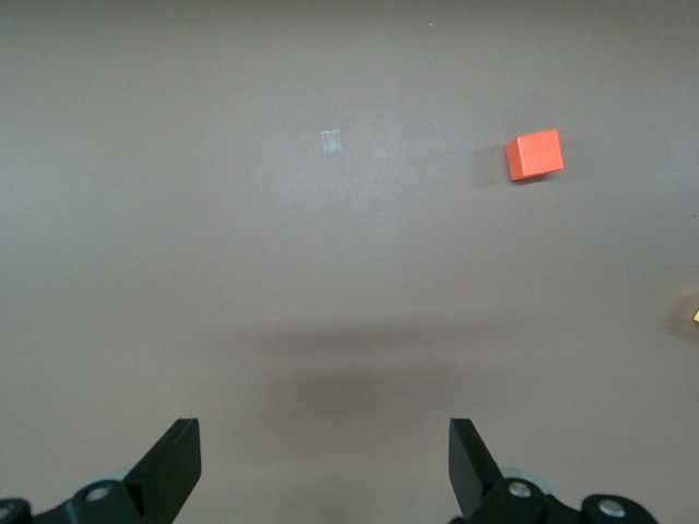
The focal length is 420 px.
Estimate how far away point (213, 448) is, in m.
0.597
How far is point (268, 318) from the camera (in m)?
0.582
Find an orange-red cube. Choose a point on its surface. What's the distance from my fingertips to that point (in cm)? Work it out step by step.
Where the fingertips would meet: pixel (326, 427), depth ≈ 16.4 cm
Orange-red cube: pixel (532, 153), depth ≈ 51.2 cm
Forward = object depth - fingertip depth = 51.2 - 16.4 = 34.8 cm
Right of the fingertips ≈ 22.8 cm
Down from the fingertips ≈ -20.1 cm
Straight-line distance = √(forward² + right² + down²) = √(34.8² + 22.8² + (-20.1)²) = 46.2 cm
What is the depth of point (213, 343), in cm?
58.7
